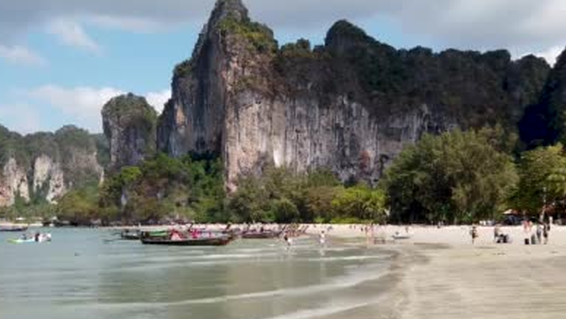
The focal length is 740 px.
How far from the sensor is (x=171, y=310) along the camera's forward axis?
19.8 metres

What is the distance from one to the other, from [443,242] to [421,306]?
46.9 metres

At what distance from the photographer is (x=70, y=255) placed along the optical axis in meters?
60.1

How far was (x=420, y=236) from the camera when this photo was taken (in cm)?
7619

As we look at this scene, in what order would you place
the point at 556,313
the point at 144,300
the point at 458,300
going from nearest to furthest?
the point at 556,313
the point at 458,300
the point at 144,300

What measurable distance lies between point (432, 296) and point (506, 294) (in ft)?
6.85

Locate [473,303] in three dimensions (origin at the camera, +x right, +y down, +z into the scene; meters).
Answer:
(4.77, 3.61, 18.30)

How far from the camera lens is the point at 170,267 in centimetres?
4003

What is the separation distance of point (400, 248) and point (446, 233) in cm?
1945

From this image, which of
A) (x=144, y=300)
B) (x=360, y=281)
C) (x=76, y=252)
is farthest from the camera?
(x=76, y=252)

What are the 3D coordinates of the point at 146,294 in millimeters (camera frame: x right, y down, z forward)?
(-4600, 4578, 24734)

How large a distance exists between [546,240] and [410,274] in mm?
22660

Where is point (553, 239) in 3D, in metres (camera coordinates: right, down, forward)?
(19.61, 5.79, 53.09)

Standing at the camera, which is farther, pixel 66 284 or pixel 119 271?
pixel 119 271

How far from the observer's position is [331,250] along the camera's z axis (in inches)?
2244

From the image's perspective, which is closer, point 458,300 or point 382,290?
point 458,300

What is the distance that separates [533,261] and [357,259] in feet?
42.6

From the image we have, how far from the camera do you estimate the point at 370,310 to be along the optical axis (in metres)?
18.4

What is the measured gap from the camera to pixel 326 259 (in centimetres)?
4484

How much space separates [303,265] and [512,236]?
28463 mm

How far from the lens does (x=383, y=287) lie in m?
25.1

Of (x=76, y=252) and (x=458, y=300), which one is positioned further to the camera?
(x=76, y=252)

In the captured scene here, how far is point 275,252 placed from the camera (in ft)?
184
